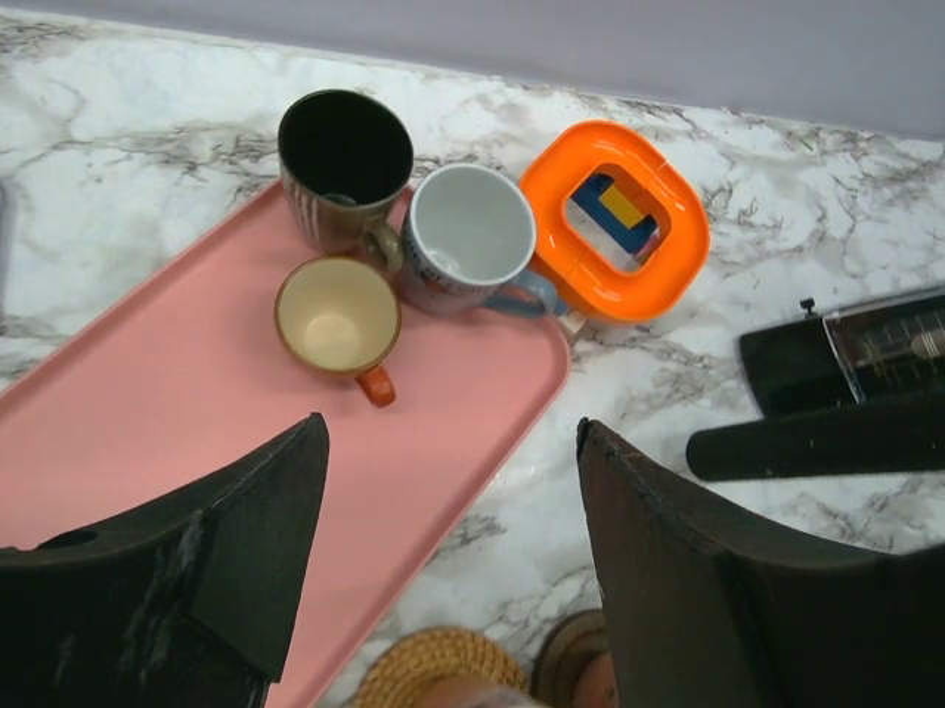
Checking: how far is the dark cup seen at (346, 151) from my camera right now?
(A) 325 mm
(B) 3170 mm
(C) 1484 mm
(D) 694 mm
A

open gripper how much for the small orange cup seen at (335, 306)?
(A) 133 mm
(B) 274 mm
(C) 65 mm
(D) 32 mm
C

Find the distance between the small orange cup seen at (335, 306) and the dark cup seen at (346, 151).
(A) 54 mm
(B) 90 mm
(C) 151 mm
B

